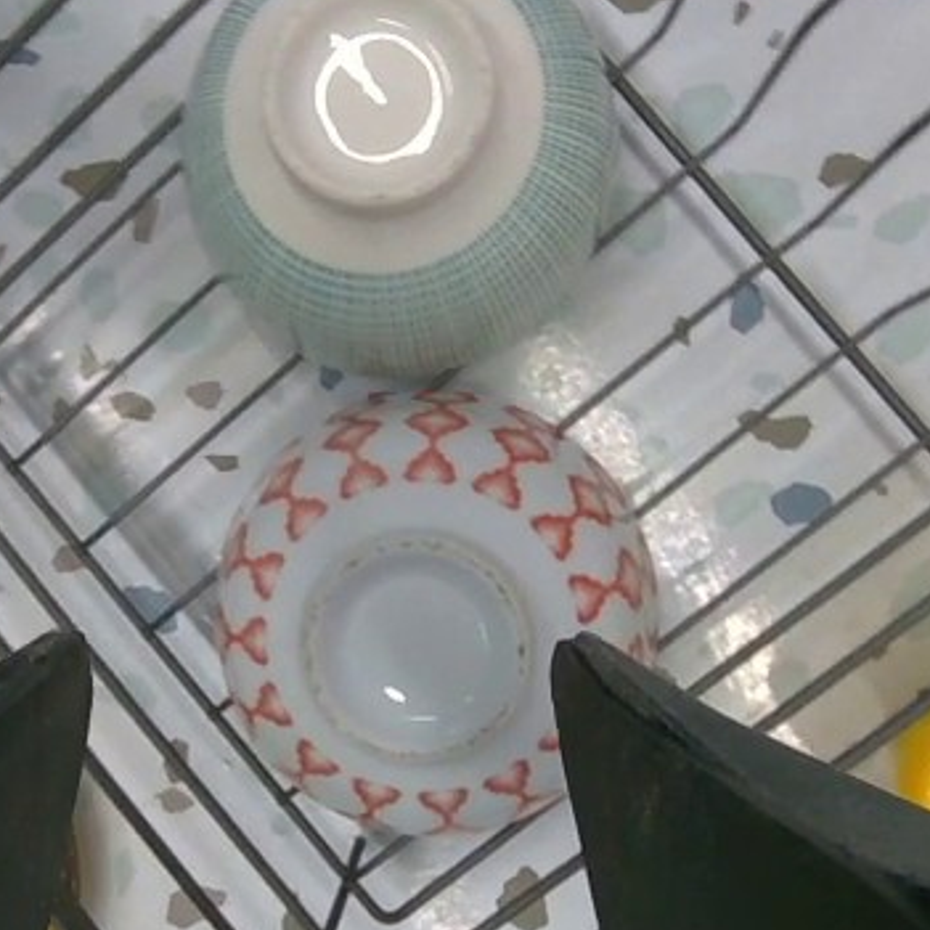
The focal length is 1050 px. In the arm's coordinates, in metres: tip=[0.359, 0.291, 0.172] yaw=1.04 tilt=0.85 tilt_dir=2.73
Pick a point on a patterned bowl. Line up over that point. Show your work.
Patterned bowl: at (435, 610)
Spot straight below the gripper: (369, 602)
Error right in the image: about 0.014 m
Error up in the image: about -0.002 m
Image right, in the arm's axes = (cos(yaw), sin(yaw)) = (cos(1.04), sin(1.04)) = (0.506, 0.862)
Image up, in the arm's axes = (-sin(yaw), cos(yaw)) = (-0.862, 0.506)
Move = error right * image right + error up * image up = 0.014 * (0.506, 0.862) + (-0.002) * (-0.862, 0.506) = (0.009, 0.011) m
Target = tip + move = (0.359, 0.291) + (0.009, 0.011) = (0.368, 0.302) m
Distance to move = sqrt(0.009^2 + 0.011^2) = 0.014 m
Lined up before the move (within 0.02 m)? 0.014 < 0.02, so yes
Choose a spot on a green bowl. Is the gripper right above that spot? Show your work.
Green bowl: at (398, 133)
Spot straight below the gripper: (369, 602)
Error right in the image: about 0.006 m
Error up in the image: about 0.098 m
Image right, in the arm's axes = (cos(yaw), sin(yaw)) = (cos(1.04), sin(1.04)) = (0.506, 0.862)
Image up, in the arm's axes = (-sin(yaw), cos(yaw)) = (-0.862, 0.506)
Move = error right * image right + error up * image up = 0.006 * (0.506, 0.862) + 0.098 * (-0.862, 0.506) = (-0.081, 0.055) m
Target = tip + move = (0.359, 0.291) + (-0.081, 0.055) = (0.278, 0.346) m
Distance to move = sqrt((-0.081)^2 + 0.055^2) = 0.098 m
Lined up (within 0.02 m)? 0.098 >= 0.02, so no
